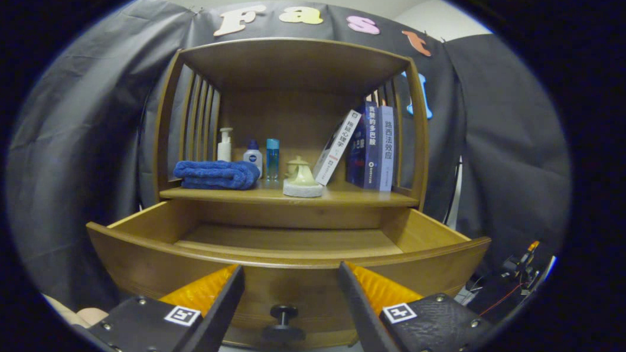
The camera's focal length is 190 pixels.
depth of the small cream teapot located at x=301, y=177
Estimated at 13.5 in.
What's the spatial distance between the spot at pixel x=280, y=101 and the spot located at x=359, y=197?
I'd say 19.5 in.
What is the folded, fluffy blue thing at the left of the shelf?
A folded towel
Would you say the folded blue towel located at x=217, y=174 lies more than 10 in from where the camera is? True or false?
True.
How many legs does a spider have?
A spider has eight legs.
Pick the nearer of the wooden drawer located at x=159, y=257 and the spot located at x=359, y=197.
The wooden drawer sits closer.
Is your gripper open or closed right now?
My gripper is open, with a clear gap between its two fingers.
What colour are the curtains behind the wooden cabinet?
The curtains are dark grey, close to black.
